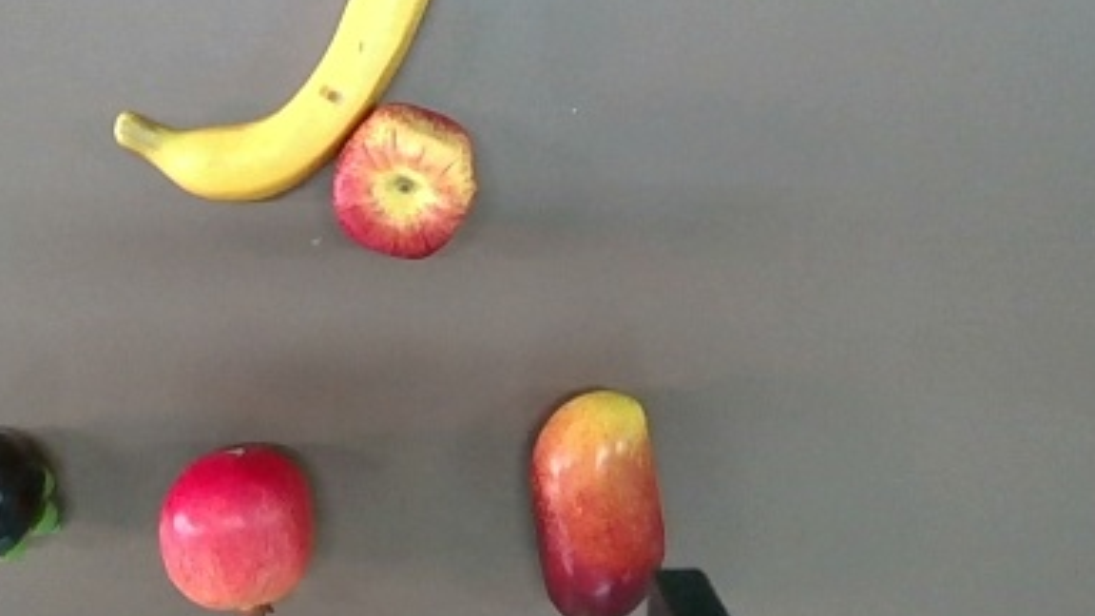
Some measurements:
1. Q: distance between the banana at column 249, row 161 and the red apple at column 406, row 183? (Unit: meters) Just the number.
0.080
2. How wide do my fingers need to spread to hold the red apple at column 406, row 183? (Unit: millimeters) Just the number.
62
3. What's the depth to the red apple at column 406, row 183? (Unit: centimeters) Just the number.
49.8
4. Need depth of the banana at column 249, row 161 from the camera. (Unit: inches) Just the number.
20.7
